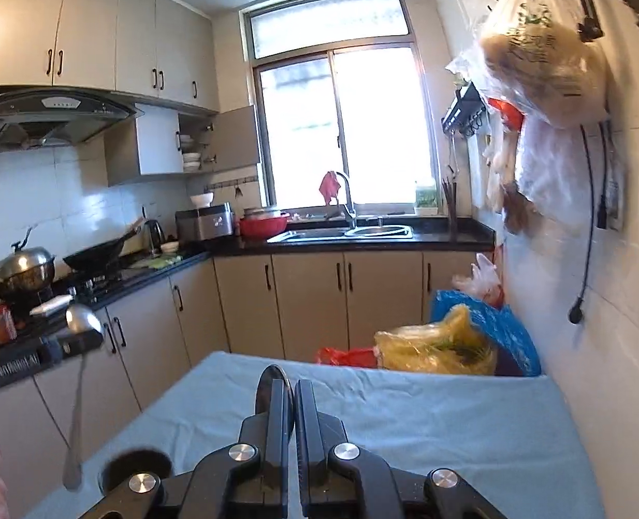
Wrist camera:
Is the spot at pixel (292, 68) nearer to the camera than the spot at pixel (218, 372), or the other way round? Answer in a sentence.
Answer: The spot at pixel (218, 372) is closest.
Is the spot at pixel (516, 248) nearer to the camera than the spot at pixel (236, 57), or the other way round? Answer in a sentence.
Answer: The spot at pixel (516, 248) is closest.
Is the spot at pixel (184, 192) nearer to the camera than the spot at pixel (391, 432), or the other way round? Answer in a sentence.
Answer: The spot at pixel (391, 432) is closest.
From the camera's point of view, is the spot at pixel (328, 155) more than 3.4 m away? (Y/N)
Answer: N
Straight-line distance, the spot at pixel (391, 432) to the spot at pixel (328, 155)? Tell me briefly.
Answer: Approximately 1.93 m.
Using depth, how far is the spot at pixel (218, 372) from the spot at pixel (236, 57)? Tell me briefly.
Answer: Best guess: 2.22 m.
